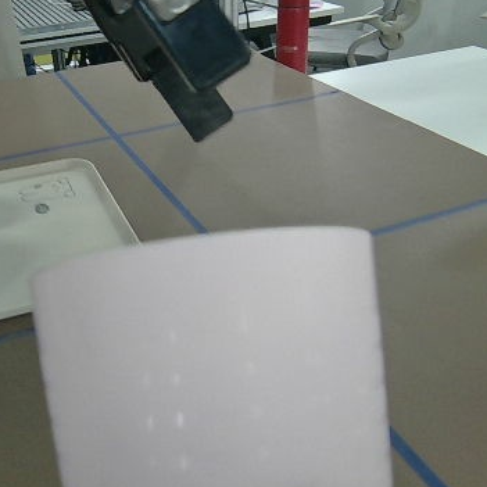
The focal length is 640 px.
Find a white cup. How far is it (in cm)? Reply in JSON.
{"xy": [214, 373], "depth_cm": 11.4}
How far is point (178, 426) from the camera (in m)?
0.12
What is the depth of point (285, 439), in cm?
11.5
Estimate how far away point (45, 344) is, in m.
0.13
